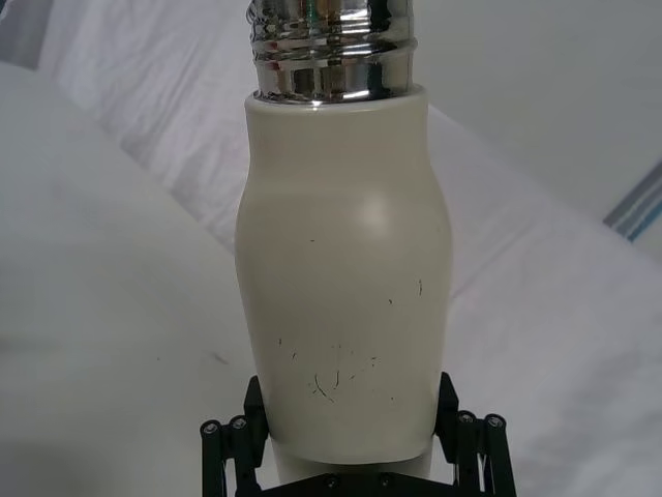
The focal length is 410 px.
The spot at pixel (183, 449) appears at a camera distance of 28.3 centimetres.
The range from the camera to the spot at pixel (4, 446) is 22.2 centimetres.
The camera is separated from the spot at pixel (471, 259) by 48.7 centimetres.
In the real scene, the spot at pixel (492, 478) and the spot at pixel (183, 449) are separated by 22.8 centimetres, point to point.
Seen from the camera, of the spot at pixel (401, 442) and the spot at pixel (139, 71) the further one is the spot at pixel (139, 71).
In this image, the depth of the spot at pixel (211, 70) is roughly 61.6 centimetres.
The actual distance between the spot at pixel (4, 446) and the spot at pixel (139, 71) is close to 62.2 centimetres.
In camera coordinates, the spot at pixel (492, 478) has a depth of 13.0 centimetres.
